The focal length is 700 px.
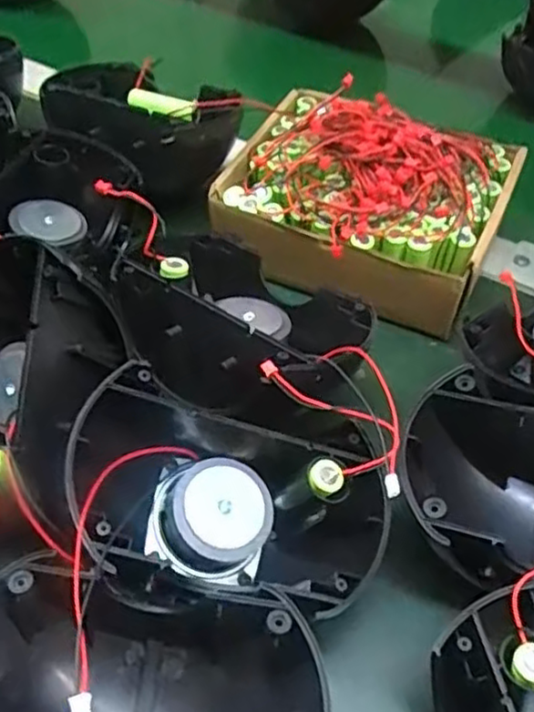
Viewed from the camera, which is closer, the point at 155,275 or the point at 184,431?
the point at 184,431

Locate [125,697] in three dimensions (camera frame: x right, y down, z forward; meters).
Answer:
(-0.058, 0.140, 0.278)

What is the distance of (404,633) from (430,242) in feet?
0.688

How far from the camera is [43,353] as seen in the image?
30.6cm

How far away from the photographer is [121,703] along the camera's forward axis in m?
0.275

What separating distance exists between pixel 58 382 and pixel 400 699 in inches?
8.01

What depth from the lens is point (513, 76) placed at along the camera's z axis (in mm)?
566

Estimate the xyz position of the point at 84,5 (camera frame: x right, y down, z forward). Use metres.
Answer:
(-0.217, -0.414, 0.834)

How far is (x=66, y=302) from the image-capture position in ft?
1.022

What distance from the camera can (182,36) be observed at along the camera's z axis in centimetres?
110.3

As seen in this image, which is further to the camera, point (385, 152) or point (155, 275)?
point (385, 152)

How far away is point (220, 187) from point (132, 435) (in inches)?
7.15

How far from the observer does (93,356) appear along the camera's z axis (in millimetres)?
321

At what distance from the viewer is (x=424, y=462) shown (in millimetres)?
324

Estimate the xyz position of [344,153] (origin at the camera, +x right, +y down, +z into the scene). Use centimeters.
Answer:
(4.6, -11.9, 41.5)

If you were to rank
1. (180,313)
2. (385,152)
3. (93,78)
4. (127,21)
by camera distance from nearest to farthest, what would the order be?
(180,313) < (385,152) < (93,78) < (127,21)

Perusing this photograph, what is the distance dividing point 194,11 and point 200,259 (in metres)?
0.826

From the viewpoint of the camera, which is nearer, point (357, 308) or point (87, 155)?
point (357, 308)

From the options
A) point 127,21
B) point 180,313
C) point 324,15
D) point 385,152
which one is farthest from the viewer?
point 127,21

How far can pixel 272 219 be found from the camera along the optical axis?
406 millimetres

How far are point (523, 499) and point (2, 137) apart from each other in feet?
1.203

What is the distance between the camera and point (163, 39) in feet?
3.476
